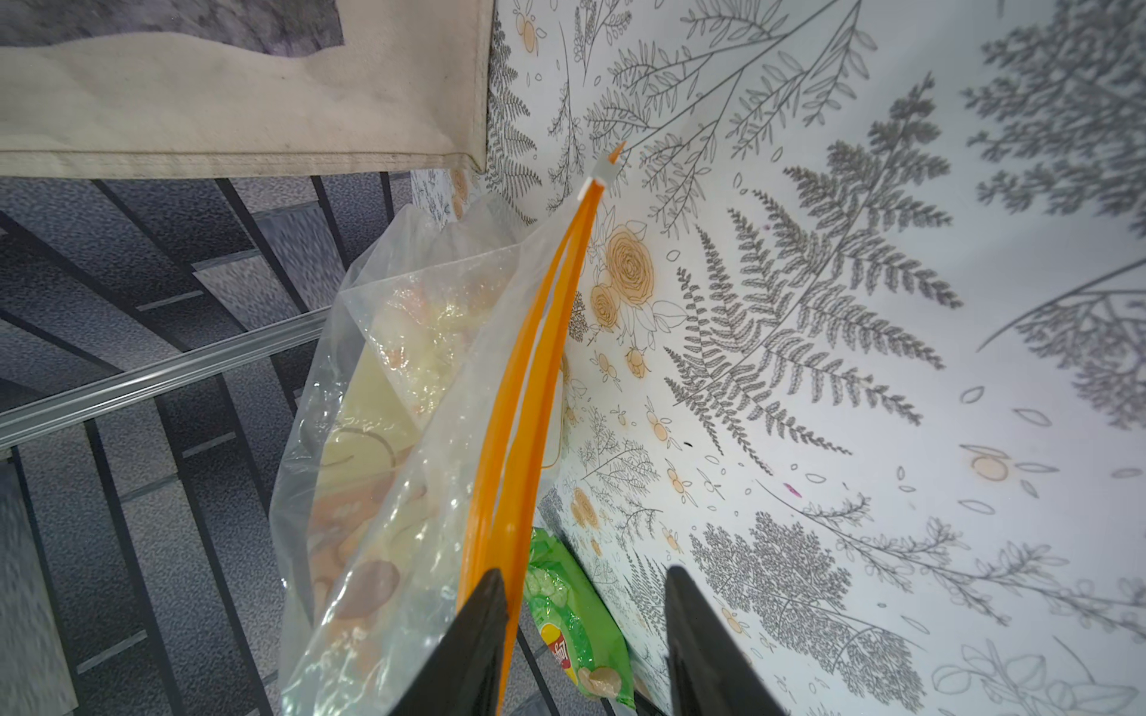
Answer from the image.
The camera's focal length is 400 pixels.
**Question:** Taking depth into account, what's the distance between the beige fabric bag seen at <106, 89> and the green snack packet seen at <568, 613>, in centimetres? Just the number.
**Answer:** 56.0

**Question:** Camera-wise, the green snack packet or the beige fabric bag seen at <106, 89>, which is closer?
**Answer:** beige fabric bag

